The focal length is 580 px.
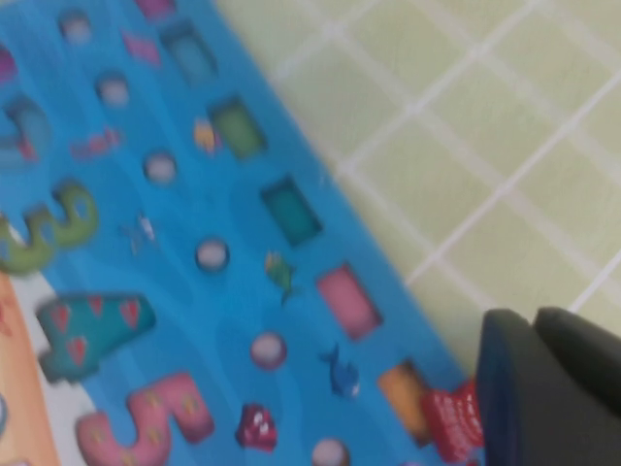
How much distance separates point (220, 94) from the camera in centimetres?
22.8

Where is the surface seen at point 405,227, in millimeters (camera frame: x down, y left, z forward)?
(-5, -38, 220)

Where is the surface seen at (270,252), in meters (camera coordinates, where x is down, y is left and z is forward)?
(0.005, 0.011, 0.208)

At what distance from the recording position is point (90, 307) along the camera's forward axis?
19.8cm

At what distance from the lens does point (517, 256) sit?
0.218 metres

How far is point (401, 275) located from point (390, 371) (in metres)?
0.036

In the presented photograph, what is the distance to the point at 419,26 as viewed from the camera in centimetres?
24.9

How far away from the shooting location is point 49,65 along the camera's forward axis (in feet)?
0.749

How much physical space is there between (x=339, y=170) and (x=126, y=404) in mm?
112

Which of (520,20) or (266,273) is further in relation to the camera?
(520,20)

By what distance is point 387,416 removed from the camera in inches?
7.59

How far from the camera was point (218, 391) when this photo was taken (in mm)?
191

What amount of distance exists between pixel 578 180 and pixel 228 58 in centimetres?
14.5

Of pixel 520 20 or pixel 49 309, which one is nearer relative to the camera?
pixel 49 309

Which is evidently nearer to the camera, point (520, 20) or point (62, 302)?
point (62, 302)

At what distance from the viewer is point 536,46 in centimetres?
24.9

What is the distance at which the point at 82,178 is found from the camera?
0.698 ft

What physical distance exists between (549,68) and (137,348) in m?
0.197

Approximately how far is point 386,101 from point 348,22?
0.132ft

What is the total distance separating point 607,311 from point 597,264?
0.058ft

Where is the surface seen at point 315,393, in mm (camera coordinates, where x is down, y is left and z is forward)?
(51, -4, 193)
